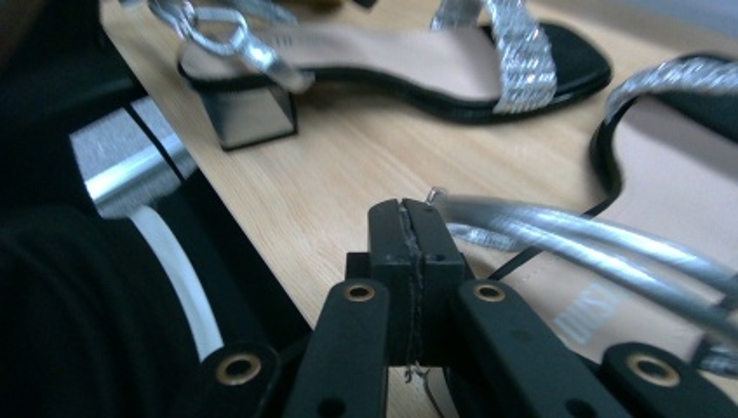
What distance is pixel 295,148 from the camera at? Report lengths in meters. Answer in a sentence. From where the picture was taken, pixel 295,148 is about 0.23 meters away.
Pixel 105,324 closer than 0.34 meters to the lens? Yep
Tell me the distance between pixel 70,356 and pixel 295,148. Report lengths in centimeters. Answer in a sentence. In the real scene, pixel 70,356 and pixel 295,148 are separated by 16 centimeters, point to point.
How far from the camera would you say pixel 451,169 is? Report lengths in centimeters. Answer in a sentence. Pixel 451,169 sits 20 centimeters from the camera.
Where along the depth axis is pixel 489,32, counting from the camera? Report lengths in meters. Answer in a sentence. From where the picture was taken, pixel 489,32 is about 0.24 meters away.
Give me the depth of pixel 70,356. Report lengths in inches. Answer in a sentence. Pixel 70,356 has a depth from the camera of 7 inches.
